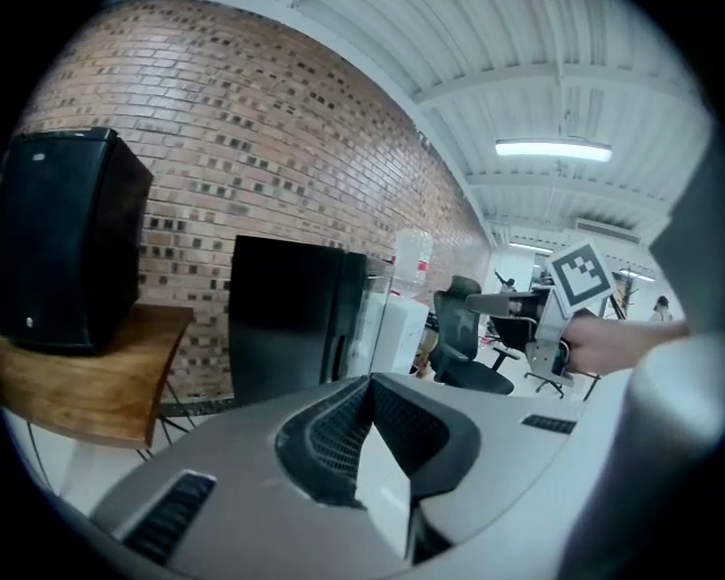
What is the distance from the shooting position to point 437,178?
5.563 ft

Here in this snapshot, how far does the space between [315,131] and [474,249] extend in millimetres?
3551

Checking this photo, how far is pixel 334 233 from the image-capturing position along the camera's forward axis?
1.041 meters

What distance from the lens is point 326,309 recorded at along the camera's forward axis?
0.324 metres

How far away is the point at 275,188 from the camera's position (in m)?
0.740

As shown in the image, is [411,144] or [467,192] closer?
[411,144]

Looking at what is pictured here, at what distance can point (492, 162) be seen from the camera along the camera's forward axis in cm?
188.9

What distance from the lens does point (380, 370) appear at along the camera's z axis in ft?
3.431

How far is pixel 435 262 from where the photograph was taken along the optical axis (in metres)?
2.079

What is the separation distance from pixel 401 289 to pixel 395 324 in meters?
0.222

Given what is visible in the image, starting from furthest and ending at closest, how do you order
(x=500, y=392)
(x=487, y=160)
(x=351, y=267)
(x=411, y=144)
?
(x=487, y=160), (x=411, y=144), (x=500, y=392), (x=351, y=267)

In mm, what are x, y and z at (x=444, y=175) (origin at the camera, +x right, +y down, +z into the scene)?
(957, -1338, 1786)

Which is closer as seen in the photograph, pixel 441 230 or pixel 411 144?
pixel 411 144

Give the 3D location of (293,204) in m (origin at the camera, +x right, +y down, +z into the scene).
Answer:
(-0.387, -0.424, 0.826)

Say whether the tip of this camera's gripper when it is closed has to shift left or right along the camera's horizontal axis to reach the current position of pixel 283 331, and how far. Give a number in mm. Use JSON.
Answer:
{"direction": "left", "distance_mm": 198}

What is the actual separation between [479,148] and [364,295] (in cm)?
281.5

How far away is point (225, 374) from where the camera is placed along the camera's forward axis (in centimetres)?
74.5

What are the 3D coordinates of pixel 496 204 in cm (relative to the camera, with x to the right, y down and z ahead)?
(277.6, -169.6, 293.7)

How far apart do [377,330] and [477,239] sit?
3.753 m

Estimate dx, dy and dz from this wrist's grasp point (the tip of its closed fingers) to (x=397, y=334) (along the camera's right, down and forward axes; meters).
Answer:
(0.173, 0.250, 0.874)

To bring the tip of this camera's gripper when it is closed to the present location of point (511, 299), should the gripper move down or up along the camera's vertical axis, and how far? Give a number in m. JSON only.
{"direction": "up", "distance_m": 0.034}

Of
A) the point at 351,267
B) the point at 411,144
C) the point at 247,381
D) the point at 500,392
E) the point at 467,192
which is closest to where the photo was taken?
the point at 351,267

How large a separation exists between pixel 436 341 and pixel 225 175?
197.8 centimetres

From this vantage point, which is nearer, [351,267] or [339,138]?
[351,267]

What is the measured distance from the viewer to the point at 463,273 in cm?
306.2

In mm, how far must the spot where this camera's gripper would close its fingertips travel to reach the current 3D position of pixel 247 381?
559

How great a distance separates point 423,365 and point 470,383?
2.507 ft
